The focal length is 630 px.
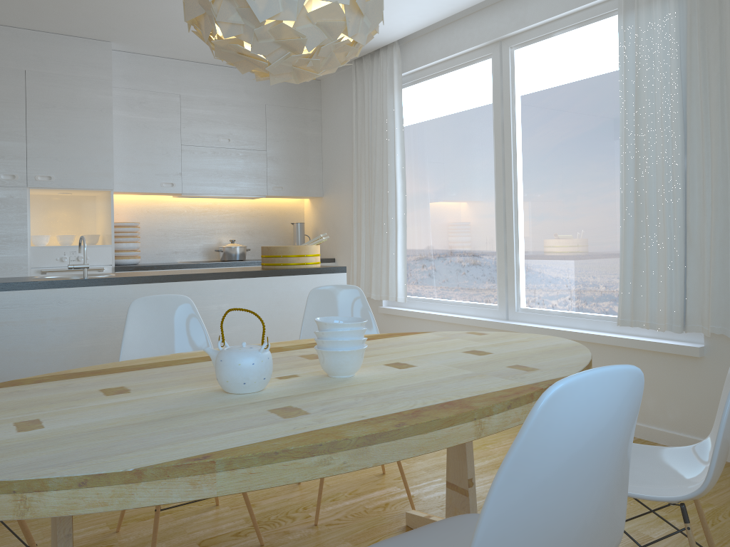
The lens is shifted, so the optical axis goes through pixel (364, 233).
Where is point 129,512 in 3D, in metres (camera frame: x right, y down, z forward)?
(-0.98, 1.16, 2.62)

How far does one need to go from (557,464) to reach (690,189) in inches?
102

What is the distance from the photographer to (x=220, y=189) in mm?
5604

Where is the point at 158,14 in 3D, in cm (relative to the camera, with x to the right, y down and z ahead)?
(-143, -151, 436)

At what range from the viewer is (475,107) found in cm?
458

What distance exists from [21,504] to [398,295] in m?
4.09

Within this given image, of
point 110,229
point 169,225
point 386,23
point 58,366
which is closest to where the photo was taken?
point 58,366

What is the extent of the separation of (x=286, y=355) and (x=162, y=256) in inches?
154

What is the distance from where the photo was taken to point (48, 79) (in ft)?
15.3

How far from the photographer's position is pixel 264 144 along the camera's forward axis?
5853mm

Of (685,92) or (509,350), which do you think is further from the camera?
(685,92)

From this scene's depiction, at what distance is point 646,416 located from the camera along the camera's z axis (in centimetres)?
341

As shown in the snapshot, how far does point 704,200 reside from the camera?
10.0 ft

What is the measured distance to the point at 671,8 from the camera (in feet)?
10.5

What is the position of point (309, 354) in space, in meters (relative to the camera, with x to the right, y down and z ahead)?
(-0.19, 0.41, 2.13)

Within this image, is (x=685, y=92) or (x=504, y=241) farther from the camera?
(x=504, y=241)

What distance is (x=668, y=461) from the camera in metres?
1.80

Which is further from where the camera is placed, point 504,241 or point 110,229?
point 110,229

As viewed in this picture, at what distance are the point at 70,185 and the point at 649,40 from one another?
13.2 ft

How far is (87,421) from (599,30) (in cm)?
347

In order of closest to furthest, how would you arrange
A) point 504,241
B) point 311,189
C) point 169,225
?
1. point 504,241
2. point 169,225
3. point 311,189

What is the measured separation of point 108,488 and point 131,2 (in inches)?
149

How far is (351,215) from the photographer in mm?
5660
